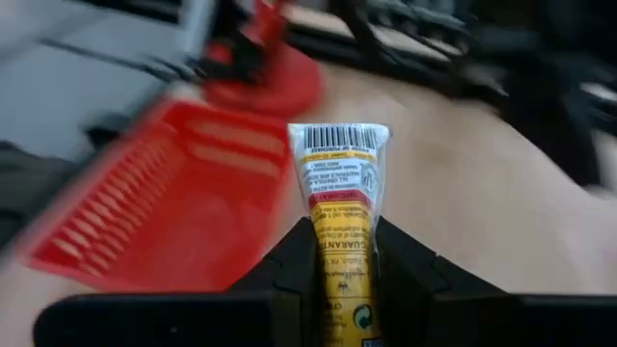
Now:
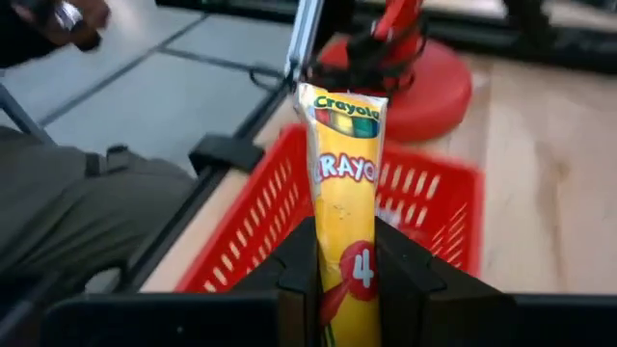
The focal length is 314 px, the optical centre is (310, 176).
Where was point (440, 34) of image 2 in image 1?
[300, 44]
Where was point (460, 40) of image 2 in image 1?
[314, 49]
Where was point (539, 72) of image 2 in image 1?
[369, 77]
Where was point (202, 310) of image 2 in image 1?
on the gripper
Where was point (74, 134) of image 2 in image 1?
out of view
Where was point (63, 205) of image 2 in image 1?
out of view
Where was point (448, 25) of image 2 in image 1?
[307, 37]
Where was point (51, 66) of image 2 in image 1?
out of view
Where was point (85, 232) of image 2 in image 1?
out of view
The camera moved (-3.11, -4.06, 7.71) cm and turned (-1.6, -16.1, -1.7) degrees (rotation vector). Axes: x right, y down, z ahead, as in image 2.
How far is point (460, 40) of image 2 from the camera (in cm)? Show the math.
In image 1: (314, 49)
Lens distortion: small
Without the rotation = (314, 49) rotated by (1.6, 16.1, 1.7) degrees = (410, 34)
Shift in x = 410 - 460 = -50 px
Pixels from centre = 410 - 310 = 100 px
Depth = (focal length × move right - pixels from centre × move ahead) / shift = (314 × (-3.11) - 100 × 7.71) / (-50) = (-976.54 - 771) / (-50) = -1747.54 / (-50) = 35.0 cm
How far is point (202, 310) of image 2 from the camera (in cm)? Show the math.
In image 1: it moves with the camera, so can't triangulate
Estimated depth ≈ 3.6 cm
